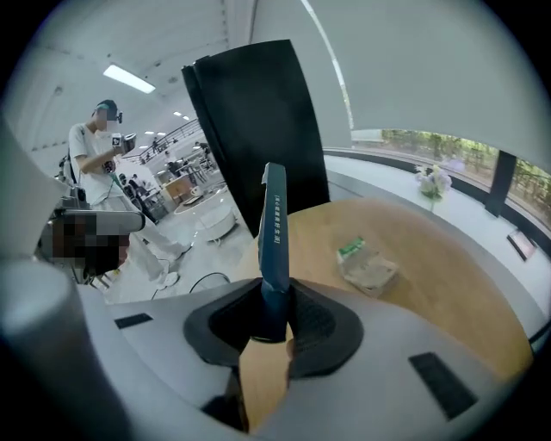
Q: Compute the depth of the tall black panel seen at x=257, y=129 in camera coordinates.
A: 383mm
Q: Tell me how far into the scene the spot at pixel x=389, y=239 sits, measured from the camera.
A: 218mm
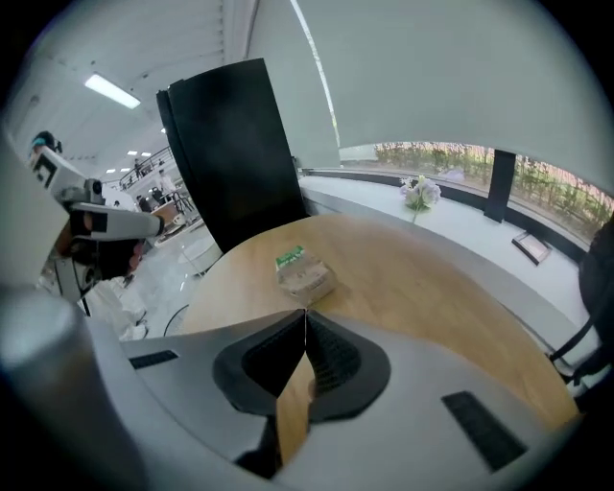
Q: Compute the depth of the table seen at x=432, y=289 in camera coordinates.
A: 163mm
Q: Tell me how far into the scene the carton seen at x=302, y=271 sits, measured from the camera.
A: 227mm
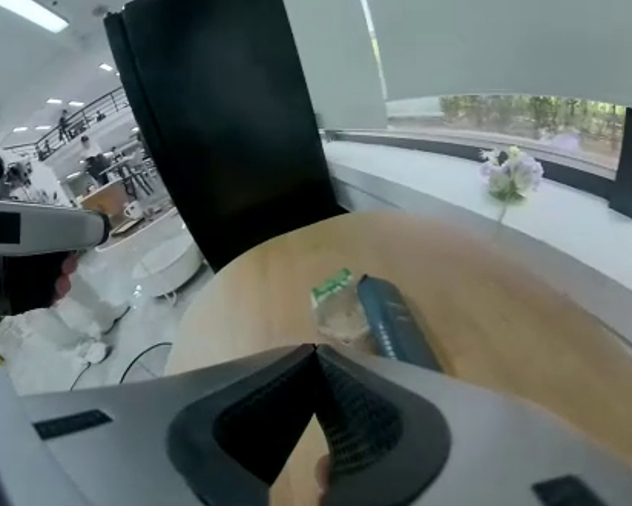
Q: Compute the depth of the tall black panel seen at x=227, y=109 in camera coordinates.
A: 431mm
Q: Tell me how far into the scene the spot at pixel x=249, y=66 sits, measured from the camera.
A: 398mm
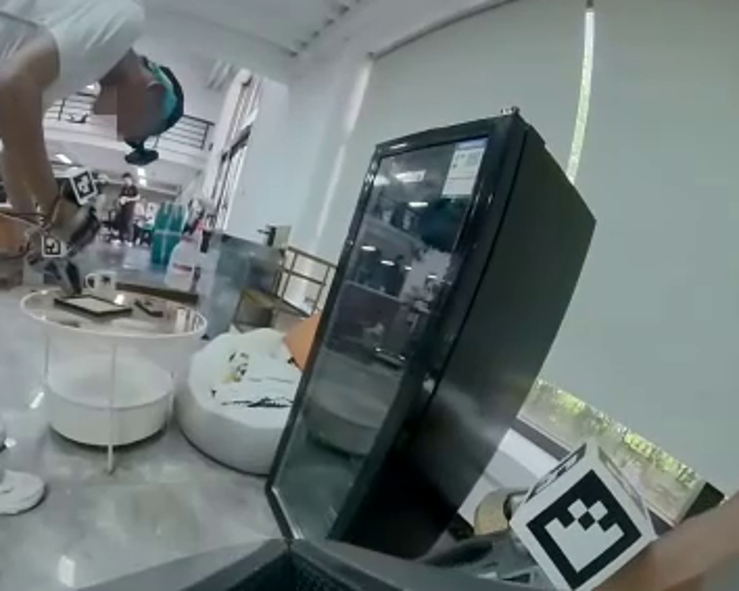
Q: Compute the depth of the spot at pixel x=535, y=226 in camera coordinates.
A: 562mm
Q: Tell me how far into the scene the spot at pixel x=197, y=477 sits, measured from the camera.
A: 745mm
